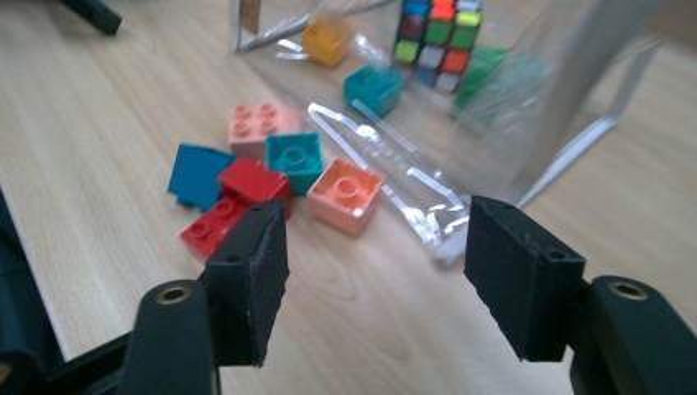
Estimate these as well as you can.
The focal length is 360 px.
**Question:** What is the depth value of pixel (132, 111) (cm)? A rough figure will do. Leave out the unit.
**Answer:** 25

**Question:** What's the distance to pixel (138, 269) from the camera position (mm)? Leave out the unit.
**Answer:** 183

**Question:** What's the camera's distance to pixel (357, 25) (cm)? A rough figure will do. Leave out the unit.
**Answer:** 33

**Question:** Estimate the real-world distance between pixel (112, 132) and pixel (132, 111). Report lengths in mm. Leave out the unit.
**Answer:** 22

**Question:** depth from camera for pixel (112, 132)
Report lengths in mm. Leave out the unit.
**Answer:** 238

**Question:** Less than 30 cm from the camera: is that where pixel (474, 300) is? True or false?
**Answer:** True

